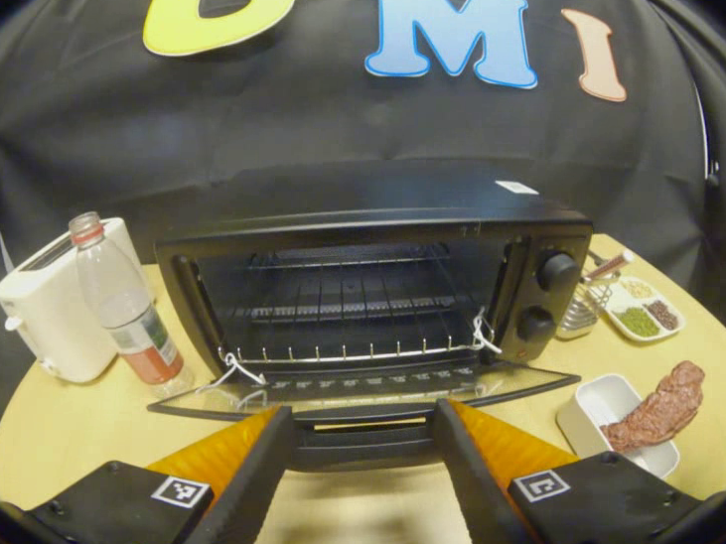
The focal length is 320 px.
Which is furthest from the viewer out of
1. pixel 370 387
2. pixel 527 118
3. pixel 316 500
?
pixel 527 118

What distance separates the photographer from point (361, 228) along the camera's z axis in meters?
0.192

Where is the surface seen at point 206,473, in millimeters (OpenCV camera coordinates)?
(-51, 75, 74)

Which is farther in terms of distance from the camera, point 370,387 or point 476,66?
point 476,66

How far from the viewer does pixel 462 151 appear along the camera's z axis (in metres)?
0.500

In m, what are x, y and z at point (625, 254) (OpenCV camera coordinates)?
(0.243, -0.017, 0.219)

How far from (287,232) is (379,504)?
241 mm

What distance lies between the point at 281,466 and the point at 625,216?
921 millimetres

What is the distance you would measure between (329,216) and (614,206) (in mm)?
771

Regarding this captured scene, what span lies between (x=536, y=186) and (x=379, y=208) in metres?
0.500

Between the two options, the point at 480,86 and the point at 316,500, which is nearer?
the point at 316,500

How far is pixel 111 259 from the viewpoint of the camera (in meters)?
0.202

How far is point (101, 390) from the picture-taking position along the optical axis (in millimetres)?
265

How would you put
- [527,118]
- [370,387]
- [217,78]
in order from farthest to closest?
[527,118], [217,78], [370,387]

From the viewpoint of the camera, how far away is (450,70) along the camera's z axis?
417mm

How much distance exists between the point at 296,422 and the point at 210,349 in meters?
0.151

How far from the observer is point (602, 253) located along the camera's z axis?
517 mm

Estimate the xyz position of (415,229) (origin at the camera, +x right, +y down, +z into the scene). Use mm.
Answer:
(33, -30, 195)

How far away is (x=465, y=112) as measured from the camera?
460 millimetres

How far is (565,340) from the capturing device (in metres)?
0.330

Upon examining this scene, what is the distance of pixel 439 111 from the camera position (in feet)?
1.497

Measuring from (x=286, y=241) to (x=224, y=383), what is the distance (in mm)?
200

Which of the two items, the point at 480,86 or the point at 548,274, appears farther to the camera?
the point at 480,86
